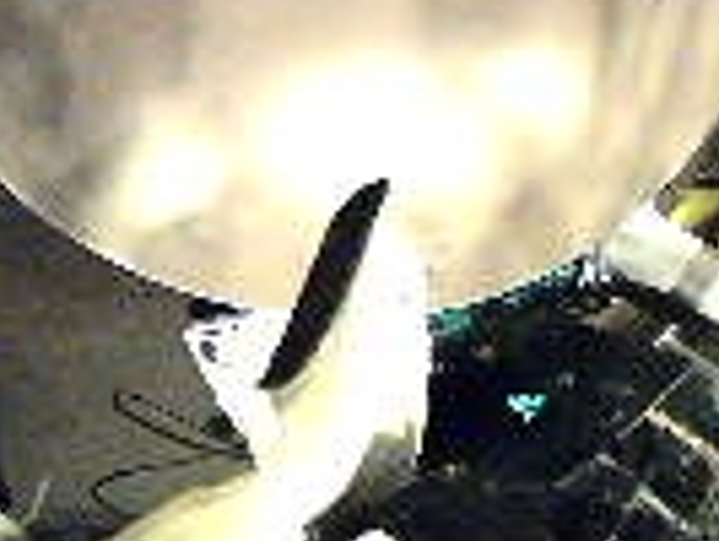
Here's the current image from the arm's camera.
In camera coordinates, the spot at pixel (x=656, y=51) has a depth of 0.245 m.
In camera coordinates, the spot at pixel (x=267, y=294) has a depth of 0.250 m.
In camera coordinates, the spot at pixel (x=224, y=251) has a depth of 0.219 m.
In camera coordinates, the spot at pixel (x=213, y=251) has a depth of 0.216 m.
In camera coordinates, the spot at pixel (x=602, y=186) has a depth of 0.327 m.
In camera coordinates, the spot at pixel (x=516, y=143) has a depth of 0.245 m.
